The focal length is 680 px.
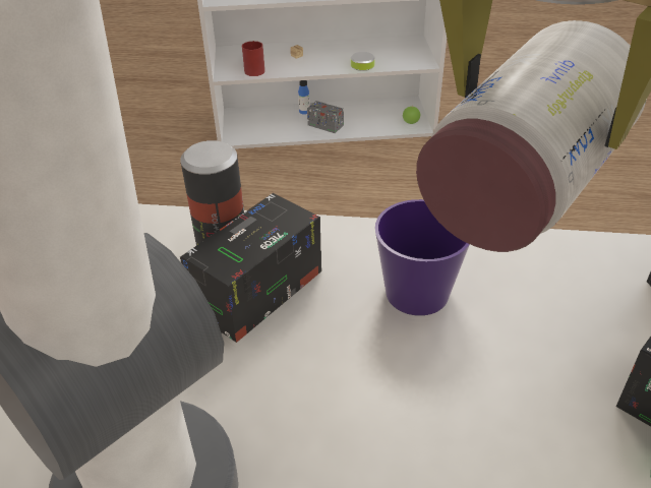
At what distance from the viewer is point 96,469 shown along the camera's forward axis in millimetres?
427

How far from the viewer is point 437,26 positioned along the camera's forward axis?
2.36m

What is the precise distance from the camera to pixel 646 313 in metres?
0.66

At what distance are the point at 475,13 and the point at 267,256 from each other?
0.32 metres

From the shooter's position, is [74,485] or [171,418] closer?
[171,418]

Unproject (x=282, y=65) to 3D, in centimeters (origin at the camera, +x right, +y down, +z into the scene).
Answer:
(-15.3, -63.2, 241.4)

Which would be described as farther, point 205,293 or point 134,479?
point 205,293

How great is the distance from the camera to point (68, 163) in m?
0.28

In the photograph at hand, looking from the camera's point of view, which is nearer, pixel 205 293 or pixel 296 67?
pixel 205 293

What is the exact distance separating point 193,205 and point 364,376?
8.96 inches

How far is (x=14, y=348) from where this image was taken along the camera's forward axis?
347mm

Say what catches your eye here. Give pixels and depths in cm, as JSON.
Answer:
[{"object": "can", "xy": [212, 186], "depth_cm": 63.0}, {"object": "cup", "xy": [422, 241], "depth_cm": 68.3}, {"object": "jar", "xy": [526, 138], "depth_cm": 32.9}, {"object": "box", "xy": [256, 262], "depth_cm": 61.0}]

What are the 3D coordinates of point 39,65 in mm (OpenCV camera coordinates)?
(-102, -64, 243)

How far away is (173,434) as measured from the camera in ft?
1.46

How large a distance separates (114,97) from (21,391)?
0.16m

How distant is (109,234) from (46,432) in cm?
11.2

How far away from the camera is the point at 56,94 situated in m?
0.25

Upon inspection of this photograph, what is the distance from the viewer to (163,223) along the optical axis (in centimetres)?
77.4
